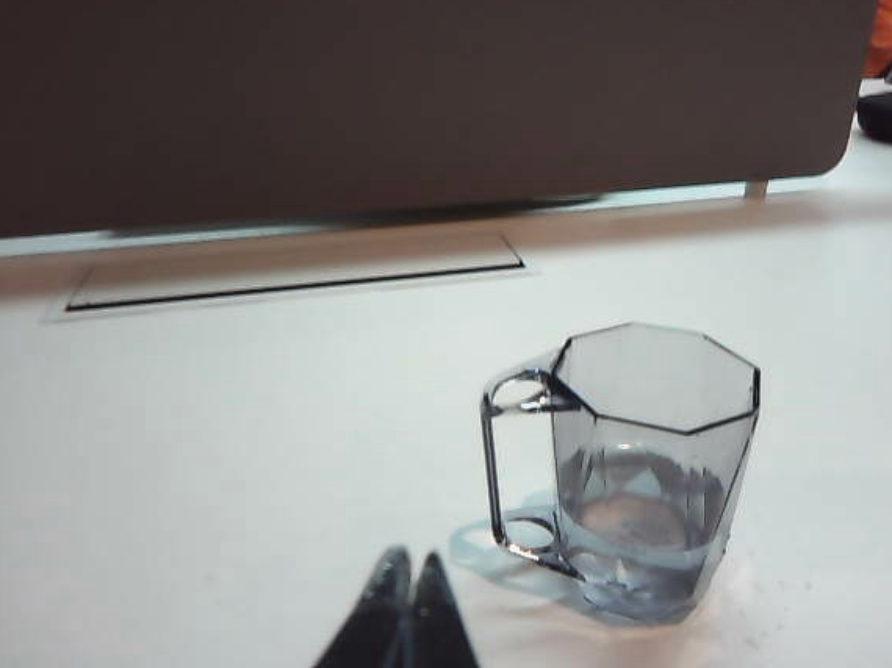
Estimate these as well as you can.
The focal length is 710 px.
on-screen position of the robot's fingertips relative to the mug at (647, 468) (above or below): below
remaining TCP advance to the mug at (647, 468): 12.7 cm
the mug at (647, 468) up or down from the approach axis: down
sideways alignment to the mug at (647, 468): 6.6 cm right
